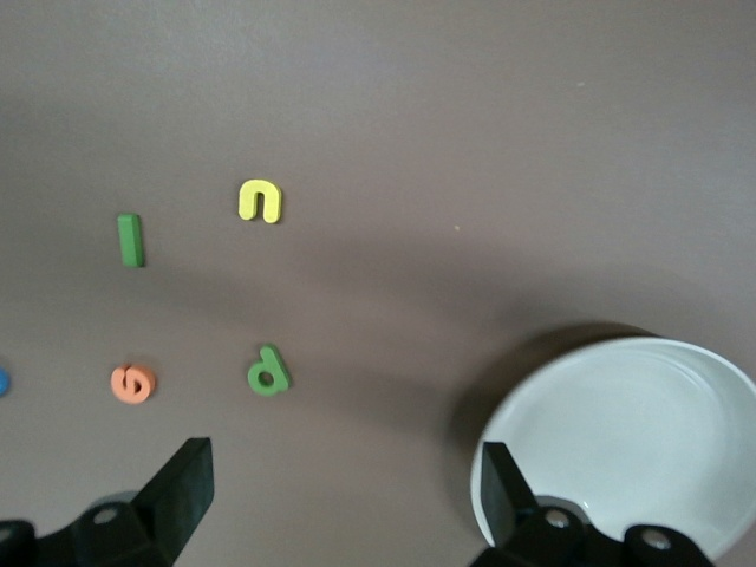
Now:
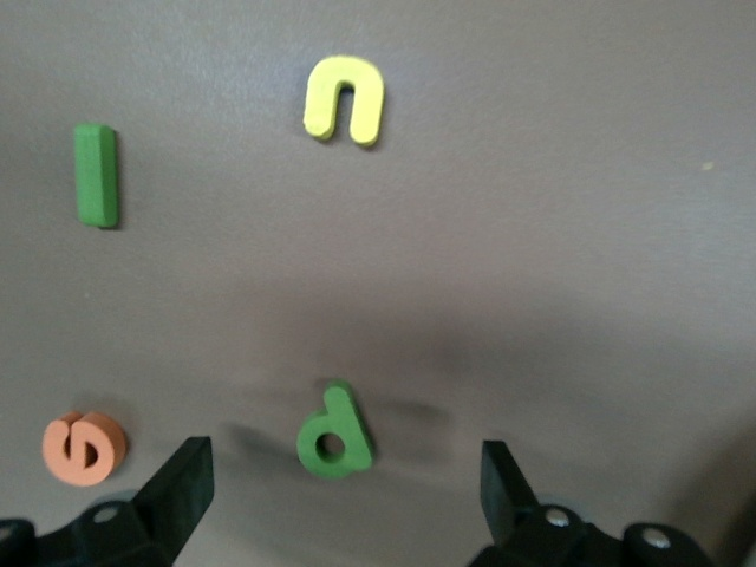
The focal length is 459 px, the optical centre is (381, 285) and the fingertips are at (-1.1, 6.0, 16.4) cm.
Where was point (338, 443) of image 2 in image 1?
[269, 377]
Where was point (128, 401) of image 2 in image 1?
[155, 356]
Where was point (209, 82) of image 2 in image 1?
[188, 189]
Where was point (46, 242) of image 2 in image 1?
[104, 275]
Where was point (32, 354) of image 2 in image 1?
[101, 333]
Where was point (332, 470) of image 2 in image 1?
[267, 391]
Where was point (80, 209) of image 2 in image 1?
[123, 258]
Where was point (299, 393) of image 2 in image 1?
[246, 351]
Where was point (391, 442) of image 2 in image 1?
[299, 374]
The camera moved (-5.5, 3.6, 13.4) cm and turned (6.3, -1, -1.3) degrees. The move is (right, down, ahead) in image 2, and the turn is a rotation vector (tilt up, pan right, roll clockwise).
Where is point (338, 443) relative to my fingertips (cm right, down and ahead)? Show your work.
In image 1: (269, 377)
Lens distortion: small
Without the rotation = (269, 377) rotated by (-6.3, 1, 1.3) degrees = (272, 428)
Parallax in x = 272 − 338 = -66 px
Pixels from centre = 272 − 381 = -109 px
Depth = (focal length × move right − pixels from centre × move ahead) ÷ parallax = (459 × (-5.5) − (-109) × 13.4) ÷ (-66) = (-2524.5 − (-1460.6)) ÷ (-66) = -1063.9 ÷ (-66) = 16.1 cm
Right of the camera = (x − centre x) × depth ÷ focal length = (338 − 381) × 16.1 ÷ 459 = -1.5 cm
Down from the camera = (y − centre y) × depth ÷ focal length = (443 − 285) × 16.1 ÷ 459 = 5.5 cm
From the fingertips = (right, down, depth) − fingertips = (-1.5, 5.5, 16.1) − (-1.1, 6.0, 16.4) = (-0.4, -0.5, -0.3) cm
Between the fingers? yes
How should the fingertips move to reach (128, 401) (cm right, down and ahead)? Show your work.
In image 1: (155, 356)
Lens distortion: small
Without the rotation = (155, 356) rotated by (-6.3, 1, 1.3) degrees = (158, 403)
Parallax in x = 158 − 128 = 30 px
Pixels from centre = 158 − 381 = -223 px
Depth = (focal length × move right − pixels from centre × move ahead) ÷ parallax = (459 × (-5.5) − (-223) × 13.4) ÷ 30 = (-2524.5 − (-2988.2)) ÷ 30 = 463.7 ÷ 30 = 15.5 cm
Right of the camera = (x − centre x) × depth ÷ focal length = (128 − 381) × 15.5 ÷ 459 = -8.5 cm
Down from the camera = (y − centre y) × depth ÷ focal length = (401 − 285) × 15.5 ÷ 459 = 3.9 cm
From the fingertips = (right, down, depth) − fingertips = (-8.5, 3.9, 15.5) − (-1.1, 6.0, 16.4) = (-7.4, -2.1, -0.9) cm
Between the fingers? no
